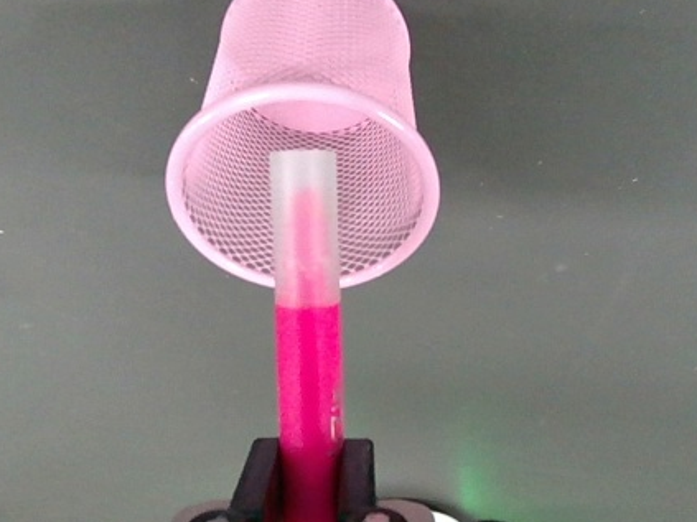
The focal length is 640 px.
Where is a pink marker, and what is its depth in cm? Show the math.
Pixel: (308, 354)
Edge pixels: (279, 401), (343, 398)
Span in pixels = √((343 − 279)² + (401 − 398)²) = 64 px
Physical span ≈ 1.5 cm
Distance from the camera = focal length × physical span ÷ span in pixels = 640 × 1.5 ÷ 64 = 15.0 cm
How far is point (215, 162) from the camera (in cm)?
24.4
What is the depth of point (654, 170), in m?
0.324
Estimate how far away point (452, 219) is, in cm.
35.1
